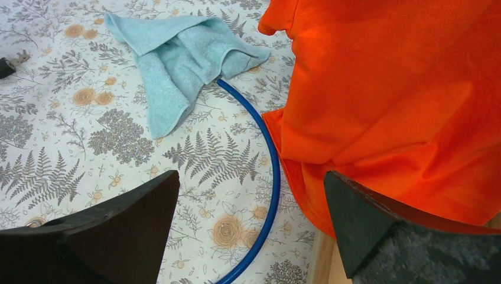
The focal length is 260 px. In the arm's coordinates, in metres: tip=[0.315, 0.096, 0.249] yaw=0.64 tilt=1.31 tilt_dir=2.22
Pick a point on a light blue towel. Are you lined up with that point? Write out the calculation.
Light blue towel: pixel (188, 49)
Going straight down, the gripper lands at: (259, 228)
Error right in the picture ≈ -0.119 m
Error up in the picture ≈ 0.293 m
Picture right, in the arm's axes = (cos(yaw), sin(yaw)) = (cos(0.64), sin(0.64)) = (0.802, 0.597)
Picture up, in the arm's axes = (-sin(yaw), cos(yaw)) = (-0.597, 0.802)
Move = error right × picture right + error up × picture up = -0.119 × (0.802, 0.597) + 0.293 × (-0.597, 0.802) = (-0.270, 0.164) m
Target = tip + move = (0.315, 0.096) + (-0.270, 0.164) = (0.045, 0.260) m
Distance to move = √((-0.270)² + 0.164²) = 0.316 m
Lined up (within 0.02 m)? 0.316 ≥ 0.02, so no
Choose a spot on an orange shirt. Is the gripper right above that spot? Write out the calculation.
Orange shirt: pixel (389, 118)
Going straight down, the gripper lands at: (259, 228)
Error right in the picture ≈ 0.152 m
Error up in the picture ≈ 0.104 m
Picture right, in the arm's axes = (cos(yaw), sin(yaw)) = (cos(0.64), sin(0.64)) = (0.802, 0.597)
Picture up, in the arm's axes = (-sin(yaw), cos(yaw)) = (-0.597, 0.802)
Move = error right × picture right + error up × picture up = 0.152 × (0.802, 0.597) + 0.104 × (-0.597, 0.802) = (0.060, 0.174) m
Target = tip + move = (0.315, 0.096) + (0.060, 0.174) = (0.375, 0.270) m
Distance to move = √(0.060² + 0.174²) = 0.184 m
Lined up (within 0.02 m)? 0.184 ≥ 0.02, so no
